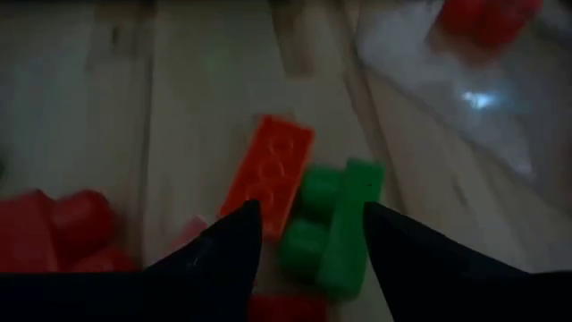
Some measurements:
Is the tool tip left of the red block at pixel x=269, y=175?

No.

Robot, how far forward along the tool axis is the red block at pixel x=269, y=175 from your fingertips, in centimetres? Digits only.

4.1

